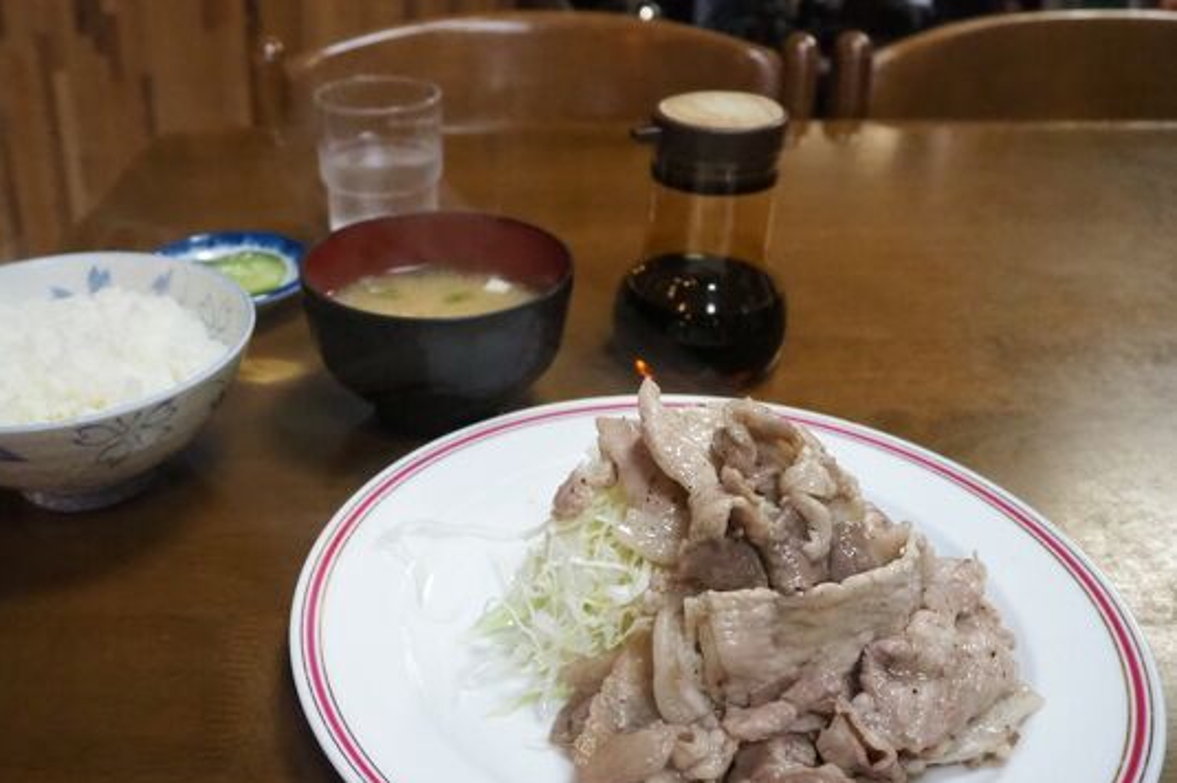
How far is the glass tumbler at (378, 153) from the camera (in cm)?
62.6
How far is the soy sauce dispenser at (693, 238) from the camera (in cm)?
48.6
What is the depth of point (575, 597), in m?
0.376
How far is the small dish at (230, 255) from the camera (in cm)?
58.1
